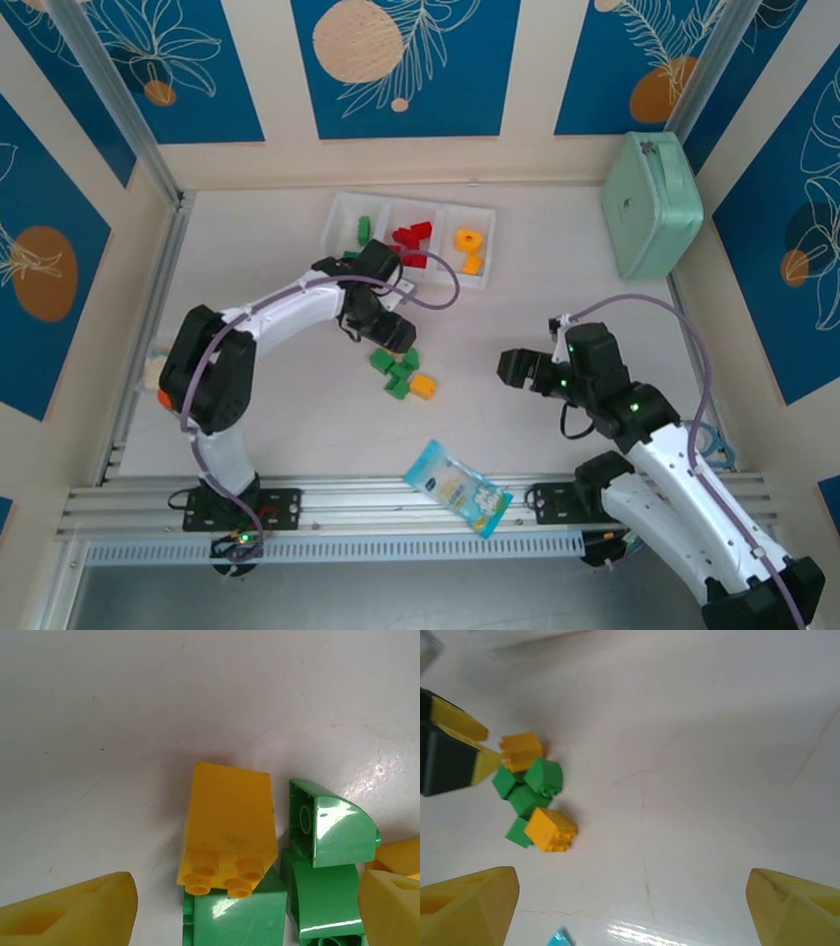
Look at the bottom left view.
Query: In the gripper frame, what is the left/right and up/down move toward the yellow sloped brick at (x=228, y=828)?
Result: left 0.6cm, then up 0.6cm
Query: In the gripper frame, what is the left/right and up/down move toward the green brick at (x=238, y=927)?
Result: left 0.3cm, then down 4.1cm
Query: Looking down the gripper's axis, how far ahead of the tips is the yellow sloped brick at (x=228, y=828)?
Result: 2.1cm
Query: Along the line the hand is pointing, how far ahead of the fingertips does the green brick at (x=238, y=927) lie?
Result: 1.8cm
